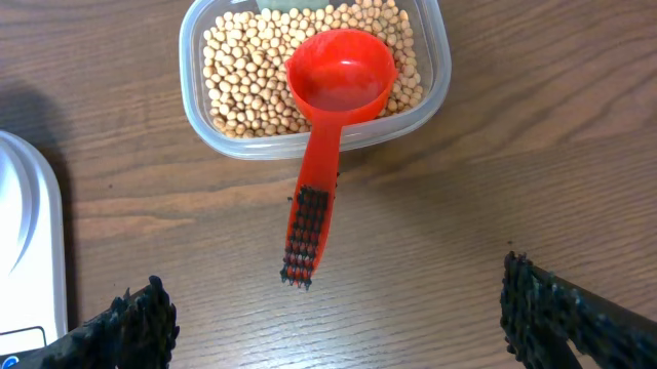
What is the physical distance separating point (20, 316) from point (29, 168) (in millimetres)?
106

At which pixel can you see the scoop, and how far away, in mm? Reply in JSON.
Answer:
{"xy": [319, 174], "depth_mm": 175}

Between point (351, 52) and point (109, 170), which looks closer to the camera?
point (351, 52)

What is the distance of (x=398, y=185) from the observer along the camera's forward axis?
0.255 metres

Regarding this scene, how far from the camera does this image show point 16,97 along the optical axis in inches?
11.31

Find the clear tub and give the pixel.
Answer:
(438, 86)

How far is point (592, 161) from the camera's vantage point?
0.819 feet

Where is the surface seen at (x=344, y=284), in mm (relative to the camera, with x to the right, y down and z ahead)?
(14, 75, 245)

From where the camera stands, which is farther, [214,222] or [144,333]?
[214,222]

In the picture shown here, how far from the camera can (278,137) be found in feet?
0.626

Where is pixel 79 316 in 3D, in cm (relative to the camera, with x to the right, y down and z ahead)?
(-18.8, 10.2, 25.2)

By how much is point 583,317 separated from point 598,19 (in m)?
0.312

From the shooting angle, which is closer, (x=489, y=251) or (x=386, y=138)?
(x=386, y=138)

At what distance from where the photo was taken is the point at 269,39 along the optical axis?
22.3 cm

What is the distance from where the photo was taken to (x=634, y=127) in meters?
0.252

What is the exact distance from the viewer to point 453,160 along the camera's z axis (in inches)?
10.08

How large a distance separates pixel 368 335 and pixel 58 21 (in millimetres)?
379

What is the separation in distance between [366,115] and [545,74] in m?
0.176

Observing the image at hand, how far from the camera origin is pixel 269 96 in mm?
216
